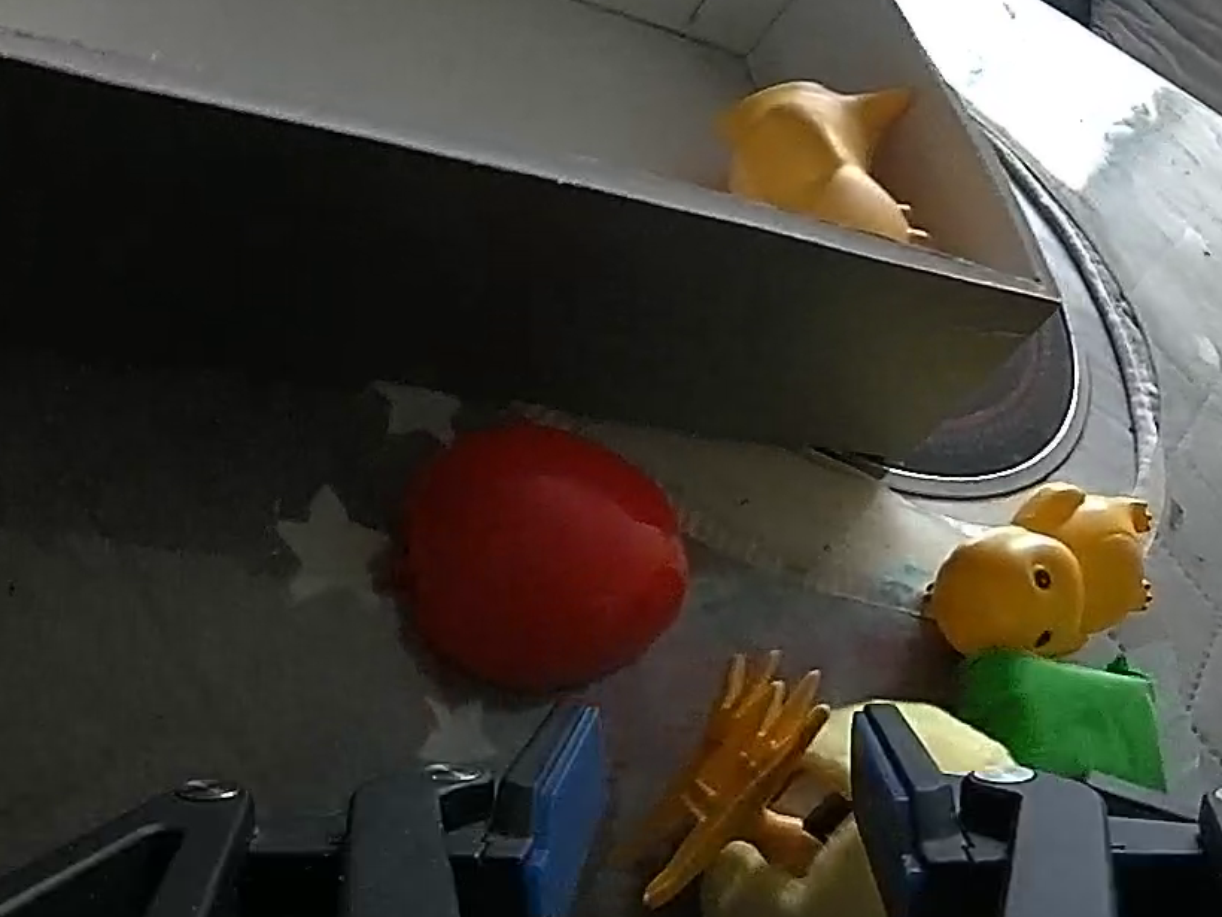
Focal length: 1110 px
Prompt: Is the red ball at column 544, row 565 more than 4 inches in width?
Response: No

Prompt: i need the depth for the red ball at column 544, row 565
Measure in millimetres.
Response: About 200 millimetres from the camera.

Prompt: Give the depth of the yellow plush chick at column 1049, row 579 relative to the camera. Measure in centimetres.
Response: Looks like 25.5 centimetres.

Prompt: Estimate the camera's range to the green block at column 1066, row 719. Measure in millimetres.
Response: Close to 239 millimetres.

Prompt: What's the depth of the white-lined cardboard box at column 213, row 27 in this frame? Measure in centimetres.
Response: Approximately 26.0 centimetres.

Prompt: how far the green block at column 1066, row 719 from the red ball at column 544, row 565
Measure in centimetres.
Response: It comes to 12.3 centimetres.

